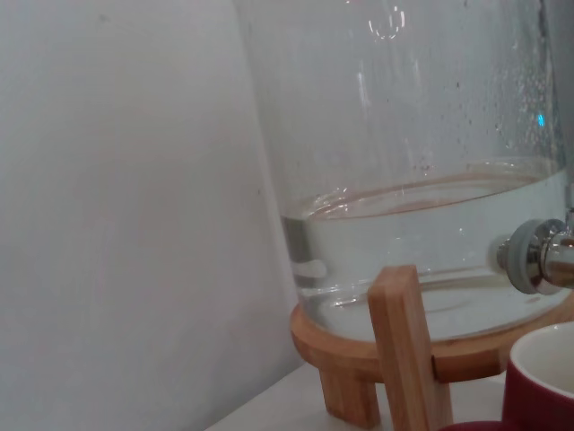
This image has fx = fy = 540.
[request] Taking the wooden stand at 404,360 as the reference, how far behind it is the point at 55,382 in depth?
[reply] 0.135m
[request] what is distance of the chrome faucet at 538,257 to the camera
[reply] 0.230m
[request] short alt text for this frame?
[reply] Glass water dispenser on a wooden stand
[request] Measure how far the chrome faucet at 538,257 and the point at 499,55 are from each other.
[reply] 0.086m
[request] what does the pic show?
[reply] A clear drink dispenser with some clear liquid in it sits on a wooden stand by a pale wall, with a red cup at the lower right.
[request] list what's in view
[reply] A clear dispenser partly filled with clear liquid, a metal tap, a wooden stand, a red cup with a white inside, part of another red item, and a pale wall.
